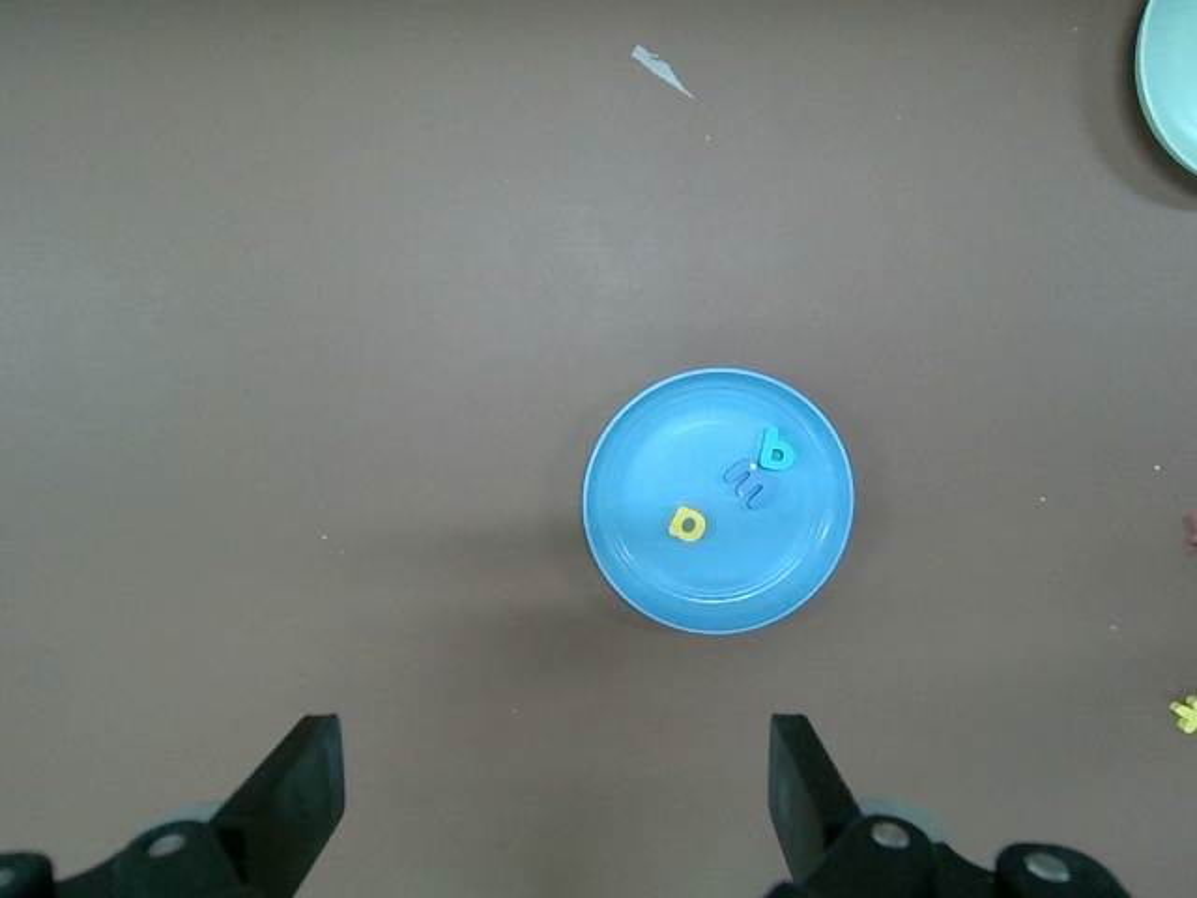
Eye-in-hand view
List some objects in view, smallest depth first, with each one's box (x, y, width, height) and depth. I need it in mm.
- white paper scrap: [632, 45, 62, 54]; 518 mm
- teal letter b: [759, 427, 36, 44]; 537 mm
- blue letter: [724, 458, 52, 53]; 541 mm
- blue plate: [584, 369, 271, 265]; 544 mm
- yellow letter: [668, 505, 39, 38]; 544 mm

